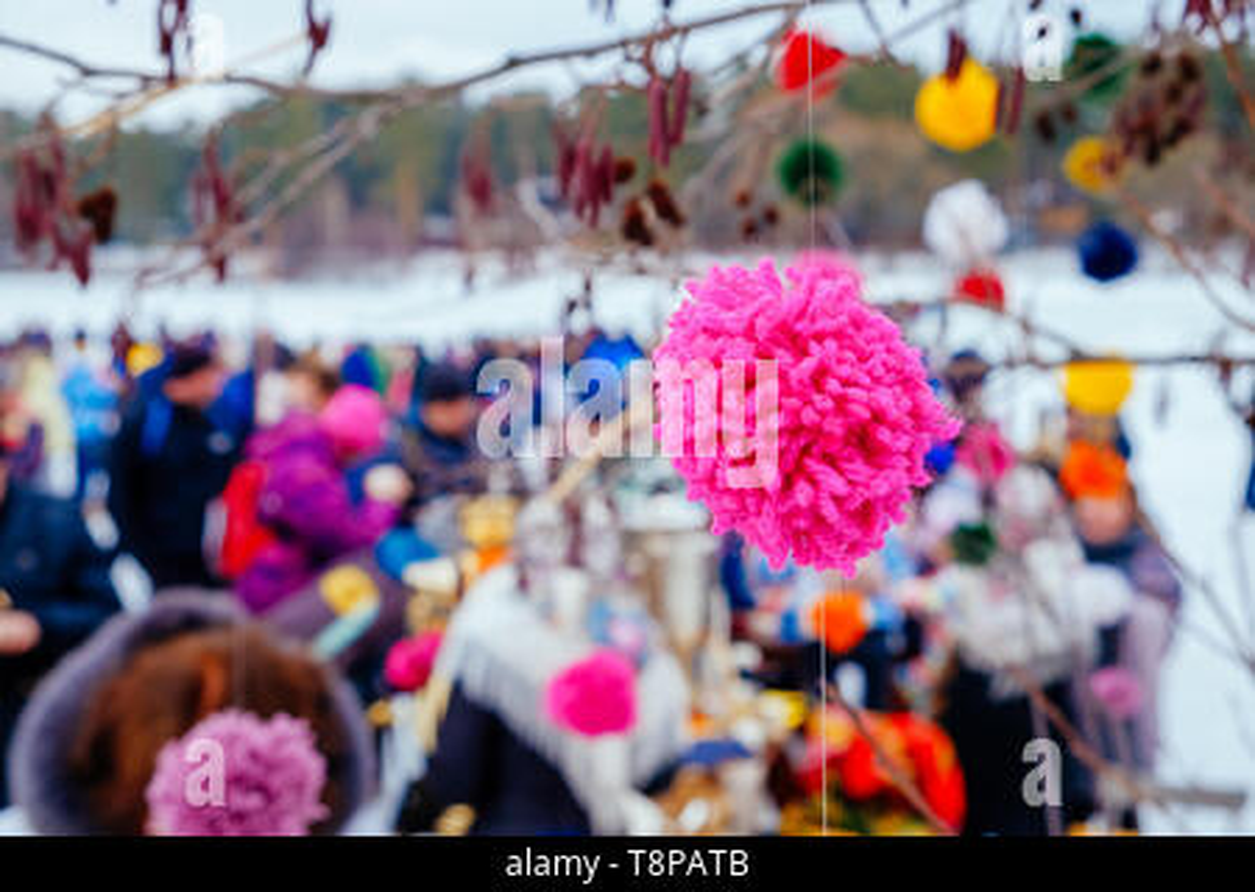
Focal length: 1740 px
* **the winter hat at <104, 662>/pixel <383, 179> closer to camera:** the winter hat at <104, 662>
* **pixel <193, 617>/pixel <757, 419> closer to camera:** pixel <757, 419>
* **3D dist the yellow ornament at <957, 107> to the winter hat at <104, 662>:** 89 cm
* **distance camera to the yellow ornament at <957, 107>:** 153 cm
